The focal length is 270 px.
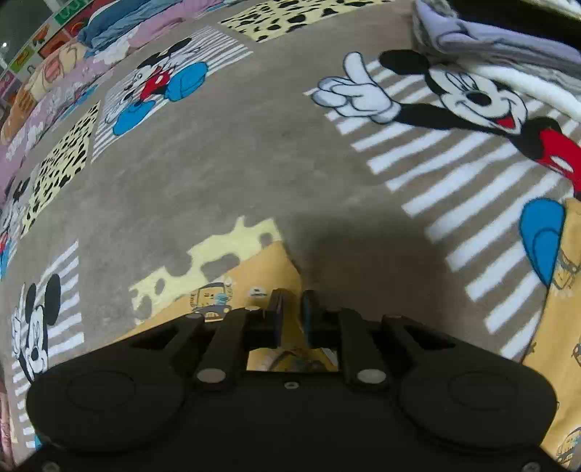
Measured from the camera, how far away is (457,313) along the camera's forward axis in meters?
0.130

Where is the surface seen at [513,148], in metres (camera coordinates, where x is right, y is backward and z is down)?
(0.179, -0.156, -0.070)

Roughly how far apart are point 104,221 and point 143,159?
3.28 inches

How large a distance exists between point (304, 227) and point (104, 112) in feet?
1.680

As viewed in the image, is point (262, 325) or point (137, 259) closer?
point (262, 325)

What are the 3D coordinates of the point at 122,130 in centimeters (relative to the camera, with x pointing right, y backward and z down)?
(-25.8, -32.9, -15.8)

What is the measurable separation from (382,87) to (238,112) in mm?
144

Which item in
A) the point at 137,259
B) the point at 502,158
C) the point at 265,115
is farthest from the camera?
the point at 265,115

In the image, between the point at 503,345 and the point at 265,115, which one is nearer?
the point at 503,345

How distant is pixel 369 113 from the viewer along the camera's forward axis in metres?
0.206

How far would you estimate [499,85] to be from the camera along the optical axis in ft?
0.609

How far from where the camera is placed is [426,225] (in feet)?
0.513

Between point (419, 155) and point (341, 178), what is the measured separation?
0.062 meters

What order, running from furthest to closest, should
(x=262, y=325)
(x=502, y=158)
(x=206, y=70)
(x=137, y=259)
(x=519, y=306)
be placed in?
(x=206, y=70)
(x=137, y=259)
(x=502, y=158)
(x=519, y=306)
(x=262, y=325)

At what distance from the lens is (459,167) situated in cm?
16.4

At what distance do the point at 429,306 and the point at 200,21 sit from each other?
77.3 centimetres

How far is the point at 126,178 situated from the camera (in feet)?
0.871

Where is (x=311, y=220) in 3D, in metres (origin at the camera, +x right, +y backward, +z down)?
(0.013, -0.180, -0.009)

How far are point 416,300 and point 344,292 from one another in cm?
4.3

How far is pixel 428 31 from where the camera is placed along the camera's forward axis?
6.77 inches

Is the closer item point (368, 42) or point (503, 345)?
point (503, 345)

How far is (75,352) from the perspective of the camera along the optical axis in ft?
0.605

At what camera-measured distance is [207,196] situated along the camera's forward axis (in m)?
0.214
